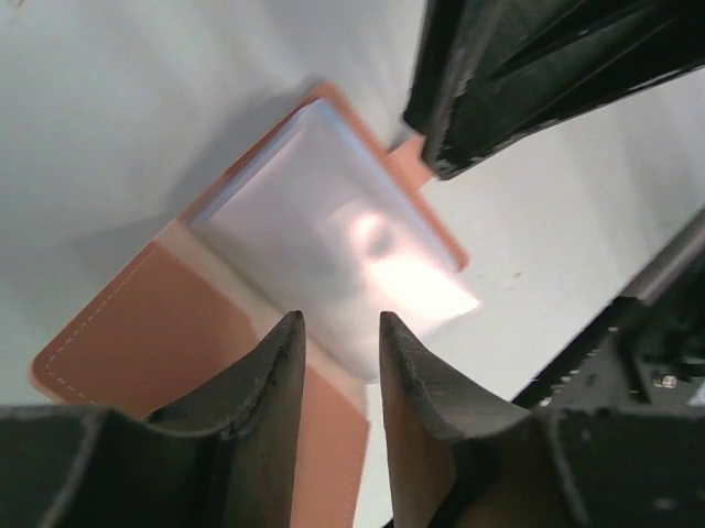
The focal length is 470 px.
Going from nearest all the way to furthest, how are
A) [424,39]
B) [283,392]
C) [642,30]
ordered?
[283,392] < [642,30] < [424,39]

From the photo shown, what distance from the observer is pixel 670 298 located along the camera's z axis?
29.9 centimetres

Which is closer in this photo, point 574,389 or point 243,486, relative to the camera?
point 243,486

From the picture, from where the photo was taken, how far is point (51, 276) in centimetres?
15.3

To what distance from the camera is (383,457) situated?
0.216 meters

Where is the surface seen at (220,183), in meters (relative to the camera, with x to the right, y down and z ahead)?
(-0.050, -0.030, 0.177)

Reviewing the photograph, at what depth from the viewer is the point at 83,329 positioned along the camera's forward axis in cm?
15.2

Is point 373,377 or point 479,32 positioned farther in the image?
point 373,377

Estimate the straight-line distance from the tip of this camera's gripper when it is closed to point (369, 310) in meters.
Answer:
0.039

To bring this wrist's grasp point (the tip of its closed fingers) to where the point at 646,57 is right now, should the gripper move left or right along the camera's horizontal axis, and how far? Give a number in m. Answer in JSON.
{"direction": "right", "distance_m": 0.078}

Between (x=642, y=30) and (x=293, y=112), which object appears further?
(x=293, y=112)

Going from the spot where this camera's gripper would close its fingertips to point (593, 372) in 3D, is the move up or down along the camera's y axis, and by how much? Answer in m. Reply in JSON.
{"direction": "down", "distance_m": 0.045}

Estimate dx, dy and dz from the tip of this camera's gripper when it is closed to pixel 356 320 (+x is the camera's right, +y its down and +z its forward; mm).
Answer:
(5, 4, 38)

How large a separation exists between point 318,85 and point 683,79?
0.859 feet

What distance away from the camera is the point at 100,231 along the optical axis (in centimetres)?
16.0

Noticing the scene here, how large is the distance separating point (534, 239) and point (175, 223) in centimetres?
18.2

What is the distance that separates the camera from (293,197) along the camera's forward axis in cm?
16.4

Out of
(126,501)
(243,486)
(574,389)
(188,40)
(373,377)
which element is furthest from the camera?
(574,389)

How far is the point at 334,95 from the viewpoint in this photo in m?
0.197

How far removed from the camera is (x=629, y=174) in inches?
11.36

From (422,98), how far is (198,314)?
0.350 feet

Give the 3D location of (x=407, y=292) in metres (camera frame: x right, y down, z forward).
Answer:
(0.022, 0.011, 0.190)

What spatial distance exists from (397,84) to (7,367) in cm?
18.4

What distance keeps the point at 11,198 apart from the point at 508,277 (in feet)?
0.705

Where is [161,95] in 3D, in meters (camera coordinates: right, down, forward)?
(-0.068, -0.060, 0.167)

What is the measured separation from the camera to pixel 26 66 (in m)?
0.148

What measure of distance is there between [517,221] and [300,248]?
0.430 feet
